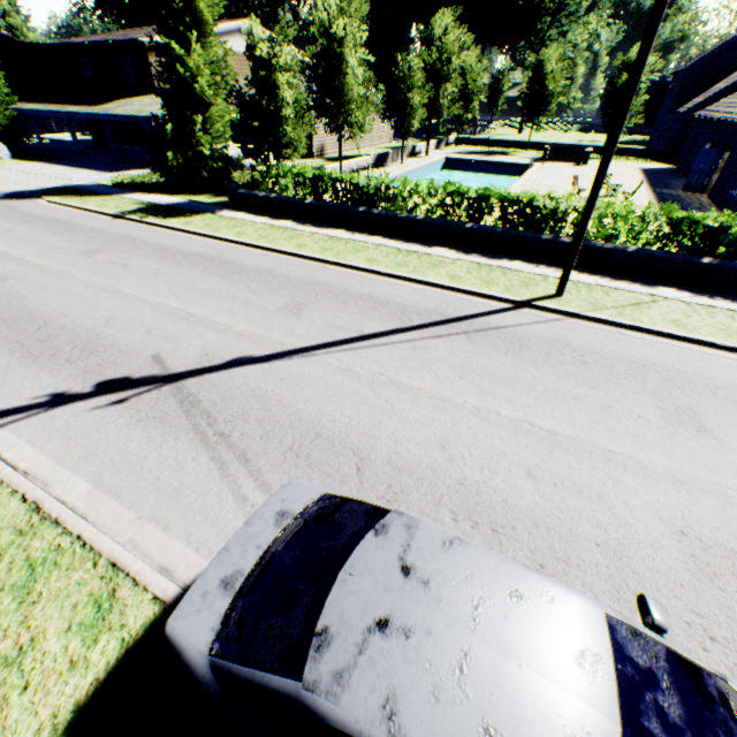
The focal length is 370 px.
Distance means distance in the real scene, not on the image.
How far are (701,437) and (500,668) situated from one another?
5912 mm

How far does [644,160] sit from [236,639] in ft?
143

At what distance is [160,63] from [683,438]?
23657mm

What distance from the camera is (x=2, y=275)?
10344 millimetres

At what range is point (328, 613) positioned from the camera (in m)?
2.36

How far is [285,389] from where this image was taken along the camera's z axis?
6.59 m

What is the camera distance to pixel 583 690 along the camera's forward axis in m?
2.05

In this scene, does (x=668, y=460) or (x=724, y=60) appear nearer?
(x=668, y=460)

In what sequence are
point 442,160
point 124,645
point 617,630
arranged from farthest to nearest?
1. point 442,160
2. point 124,645
3. point 617,630

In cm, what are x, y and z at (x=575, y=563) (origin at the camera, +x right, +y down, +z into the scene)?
(237, 223, 422)

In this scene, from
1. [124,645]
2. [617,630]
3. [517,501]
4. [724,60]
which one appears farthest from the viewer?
[724,60]

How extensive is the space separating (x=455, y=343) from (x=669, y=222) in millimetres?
7977

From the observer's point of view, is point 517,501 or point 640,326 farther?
point 640,326

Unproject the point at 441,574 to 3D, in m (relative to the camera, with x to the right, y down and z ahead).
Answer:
(0.50, 1.41, 2.52)

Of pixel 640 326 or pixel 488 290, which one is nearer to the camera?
pixel 640 326

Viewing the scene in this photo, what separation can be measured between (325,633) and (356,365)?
5.23 m

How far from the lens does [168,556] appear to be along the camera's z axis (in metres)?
4.21

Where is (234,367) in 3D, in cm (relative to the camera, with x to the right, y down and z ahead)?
(-258, -1, 709)

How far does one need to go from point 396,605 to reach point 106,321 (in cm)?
900

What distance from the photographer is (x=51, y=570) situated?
156 inches

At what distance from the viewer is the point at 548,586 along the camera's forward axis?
8.25 feet

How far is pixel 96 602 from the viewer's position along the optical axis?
3.72 m

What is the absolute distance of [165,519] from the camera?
15.0 feet
